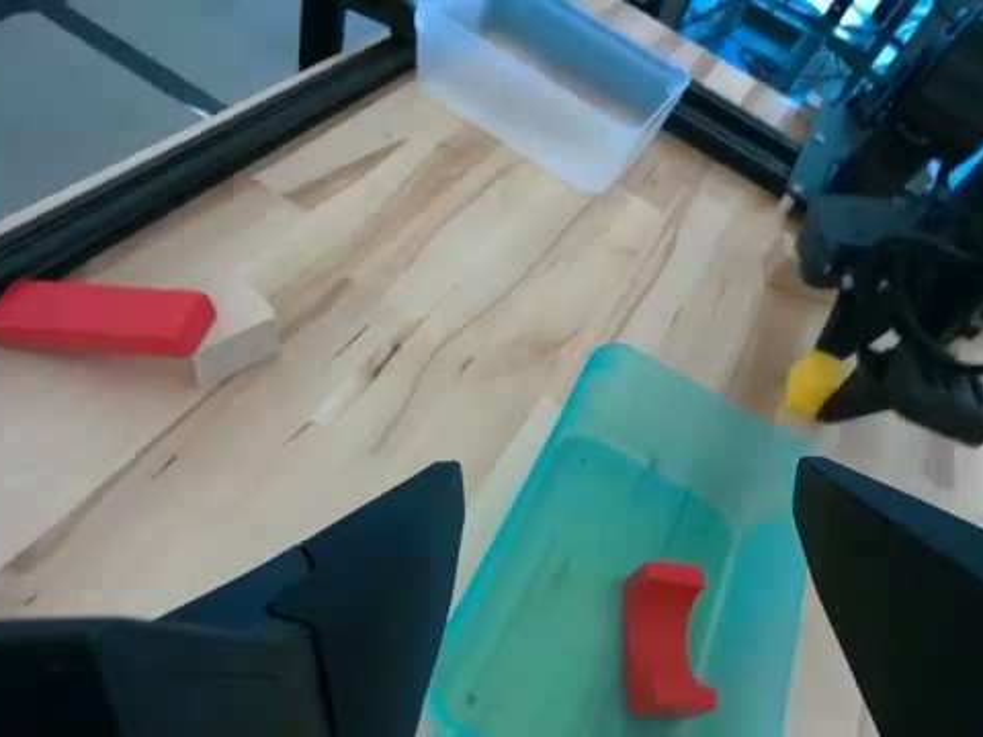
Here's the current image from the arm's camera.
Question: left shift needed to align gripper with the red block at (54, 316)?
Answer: Yes.

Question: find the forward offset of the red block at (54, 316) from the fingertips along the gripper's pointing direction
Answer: Ignoring sideways offset, the red block at (54, 316) is ahead of the fingertips along the gripper's axis by 17.8 centimeters.

